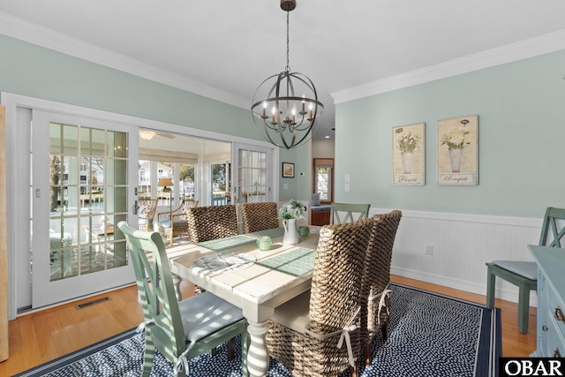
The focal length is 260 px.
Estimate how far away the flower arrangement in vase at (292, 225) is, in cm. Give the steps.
Edges: (295, 200), (285, 245)
Actual span ≈ 35.6 cm
Span in pixels = √((295 − 285)² + (245 − 200)²) = 46 px
Depth = focal length × actual span ÷ span in pixels = 260 × 35.6 ÷ 46 = 201.2 cm
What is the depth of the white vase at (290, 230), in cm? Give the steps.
Edges: (291, 218), (291, 245)
Actual span ≈ 21.0 cm
Span in pixels = 245 − 218 = 27 px
Depth = focal length × actual span ÷ span in pixels = 260 × 21.0 ÷ 27 = 202.2 cm
